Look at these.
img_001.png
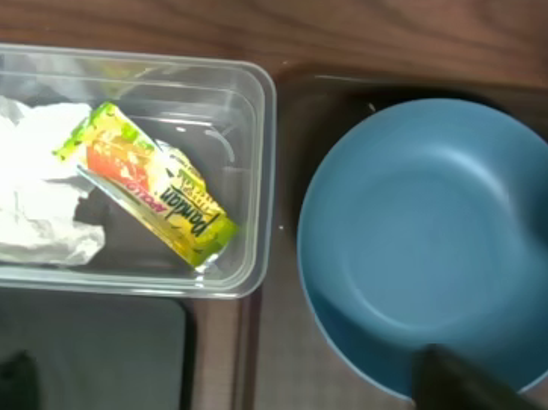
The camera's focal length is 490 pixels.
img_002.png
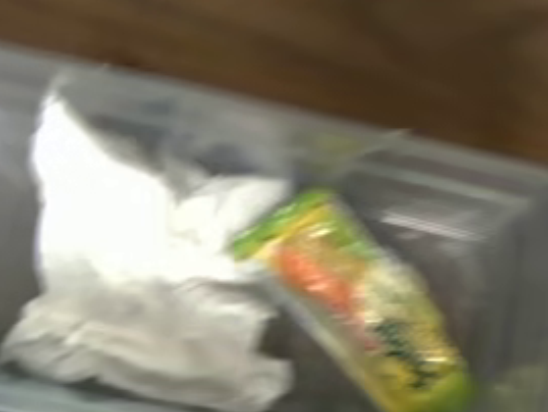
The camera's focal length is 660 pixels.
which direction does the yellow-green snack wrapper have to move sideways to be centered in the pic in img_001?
right
